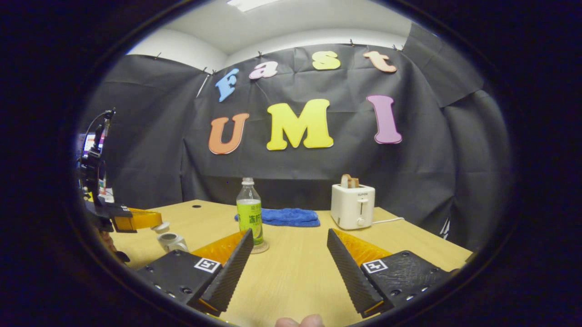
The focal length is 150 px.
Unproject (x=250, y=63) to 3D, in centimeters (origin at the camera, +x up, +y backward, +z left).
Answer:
(109.0, -97.7, 38.4)

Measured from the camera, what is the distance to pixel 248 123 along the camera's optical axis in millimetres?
851

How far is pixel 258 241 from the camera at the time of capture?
337 millimetres

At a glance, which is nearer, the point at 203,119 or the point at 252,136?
the point at 252,136

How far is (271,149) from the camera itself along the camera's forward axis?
77.9 centimetres

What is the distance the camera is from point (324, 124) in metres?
0.706

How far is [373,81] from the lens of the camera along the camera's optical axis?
63.2 cm

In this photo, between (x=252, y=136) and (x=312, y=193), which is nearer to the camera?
(x=312, y=193)

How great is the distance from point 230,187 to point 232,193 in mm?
43

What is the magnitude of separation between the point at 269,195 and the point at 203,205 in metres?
0.422

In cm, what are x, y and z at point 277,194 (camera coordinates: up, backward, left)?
(-16.5, -75.2, 7.7)

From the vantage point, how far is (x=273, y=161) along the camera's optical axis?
76.6 cm

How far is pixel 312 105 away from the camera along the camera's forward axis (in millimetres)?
738

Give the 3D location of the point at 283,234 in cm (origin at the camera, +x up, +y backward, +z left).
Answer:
(-25.8, -44.4, 3.1)

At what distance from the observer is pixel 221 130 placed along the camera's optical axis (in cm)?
91.4

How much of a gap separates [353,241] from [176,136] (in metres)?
1.418

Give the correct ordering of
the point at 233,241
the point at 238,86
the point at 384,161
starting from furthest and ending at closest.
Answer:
1. the point at 238,86
2. the point at 384,161
3. the point at 233,241

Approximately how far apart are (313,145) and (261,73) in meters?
0.811

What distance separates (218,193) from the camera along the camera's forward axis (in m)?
0.853

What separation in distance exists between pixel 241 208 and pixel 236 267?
25.9cm

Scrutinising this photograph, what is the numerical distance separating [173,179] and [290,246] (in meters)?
1.131

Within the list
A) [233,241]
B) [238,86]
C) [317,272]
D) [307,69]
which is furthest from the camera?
[238,86]

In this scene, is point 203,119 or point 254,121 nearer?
point 254,121
